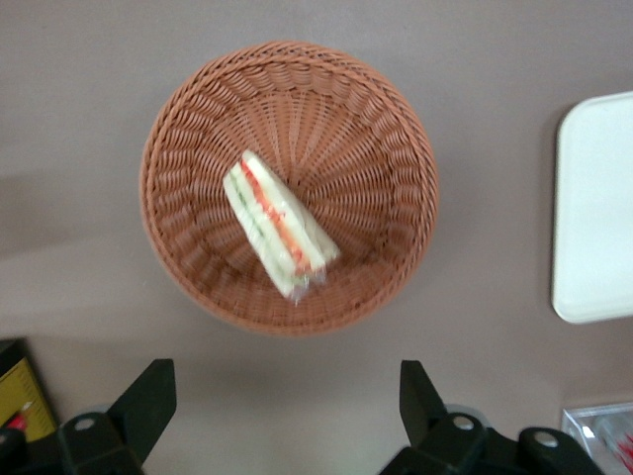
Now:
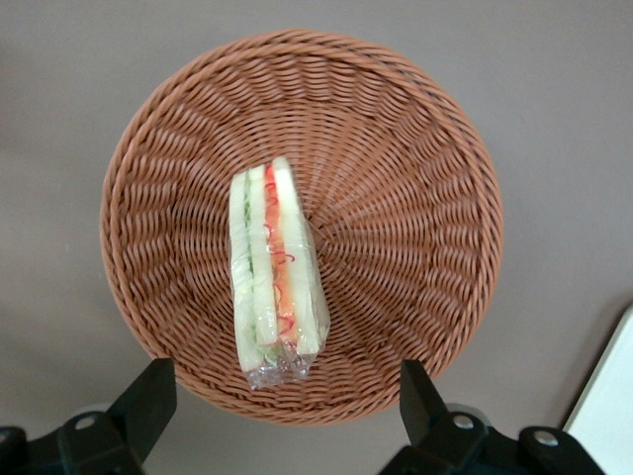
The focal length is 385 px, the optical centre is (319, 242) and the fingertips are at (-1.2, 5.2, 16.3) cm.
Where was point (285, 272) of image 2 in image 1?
[282, 225]
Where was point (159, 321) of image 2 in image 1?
[211, 283]
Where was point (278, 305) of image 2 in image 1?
[288, 248]
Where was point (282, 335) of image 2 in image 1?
[298, 264]
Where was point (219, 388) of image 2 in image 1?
[266, 321]
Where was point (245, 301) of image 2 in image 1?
[267, 255]
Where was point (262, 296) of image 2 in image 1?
[274, 246]
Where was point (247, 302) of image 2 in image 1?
[268, 255]
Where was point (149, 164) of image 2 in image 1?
[167, 177]
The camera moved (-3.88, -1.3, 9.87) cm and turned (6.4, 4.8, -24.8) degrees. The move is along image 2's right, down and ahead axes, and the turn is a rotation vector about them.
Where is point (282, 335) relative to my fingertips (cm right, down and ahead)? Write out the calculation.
Match in image 1: (298, 264)
Lens distortion: small
With the camera's turn undone = (298, 264) rotated by (-6.4, -4.8, 24.8) degrees = (249, 289)
Shift in y = 289 − 335 = -46 px
Pixels from centre = 289 − 242 = 47 px
Depth = (focal length × move down − pixels from centre × move ahead) / shift = (385 × (-1.3) − 47 × 9.87) / (-46) = (-500.5 − 463.89) / (-46) = -964.39 / (-46) = 21.0 cm
Right of the camera = (x − centre x) × depth / focal length = (282 − 319) × 21.0 / 385 = -2.0 cm
Down from the camera = (y − centre y) × depth / focal length = (335 − 242) × 21.0 / 385 = 5.1 cm
Offset = (right, down, depth) − fingertips = (-2.0, 5.1, 21.0) − (-1.2, 5.2, 16.3) = (-0.8, -0.1, 4.7) cm
Is that point where the fingertips would close? no
